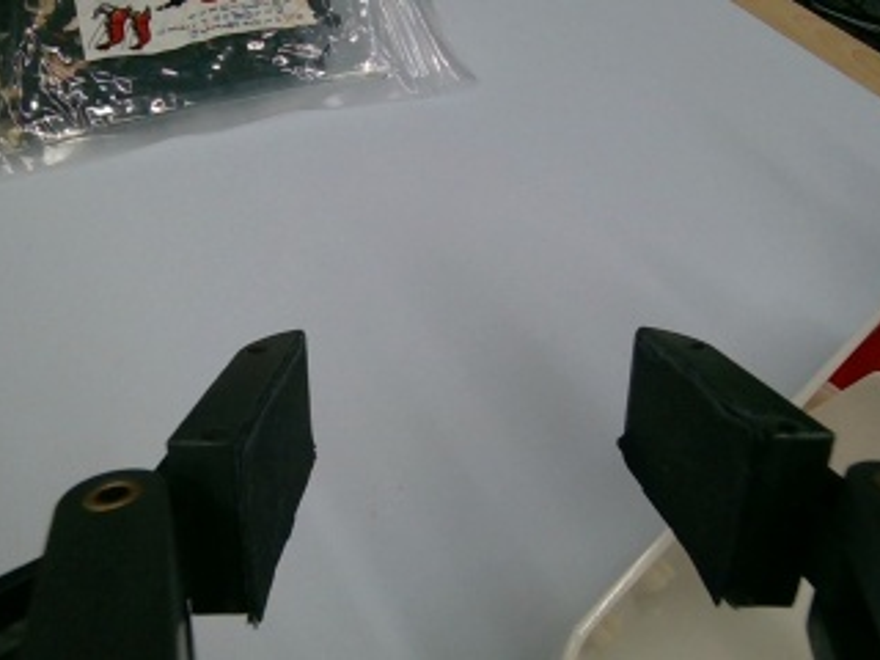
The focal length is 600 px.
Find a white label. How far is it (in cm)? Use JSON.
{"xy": [136, 37], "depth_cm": 31.5}
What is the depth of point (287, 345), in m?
0.092
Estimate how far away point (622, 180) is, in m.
0.301
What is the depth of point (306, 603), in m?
0.195
